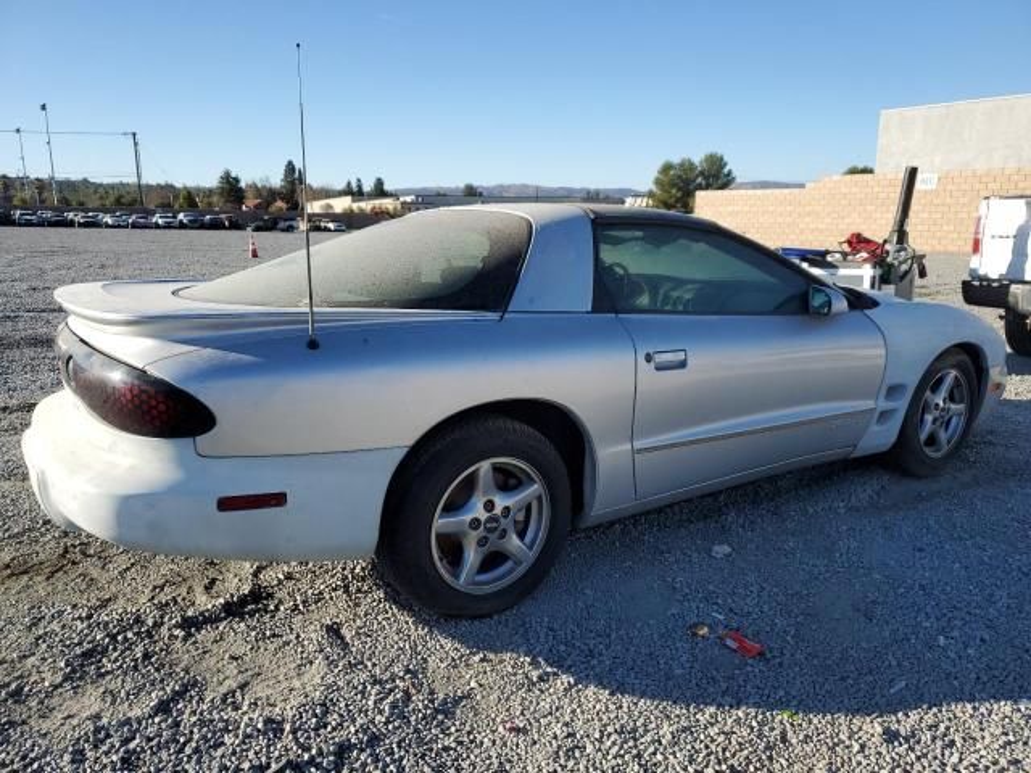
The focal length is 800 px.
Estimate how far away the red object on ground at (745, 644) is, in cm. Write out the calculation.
Endpoints: (722, 633), (761, 655)
Actual size ≈ 15.4 cm
Size in the image = √((761 − 722)² + (655 − 633)²) = 45 px
Depth = focal length × actual size ÷ size in the image = 800 × 15.4 ÷ 45 = 273.8 cm
